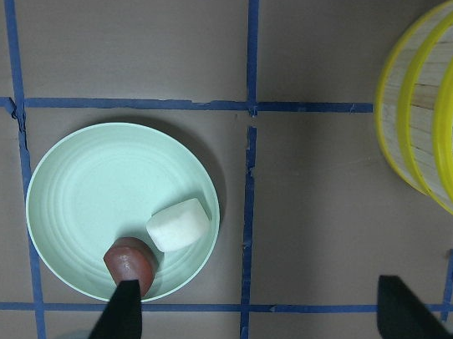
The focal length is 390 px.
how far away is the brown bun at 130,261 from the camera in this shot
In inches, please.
about 16 in
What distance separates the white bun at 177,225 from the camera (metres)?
about 0.39 m
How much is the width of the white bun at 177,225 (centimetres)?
about 6 cm
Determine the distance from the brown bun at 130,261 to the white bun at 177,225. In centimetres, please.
about 6 cm
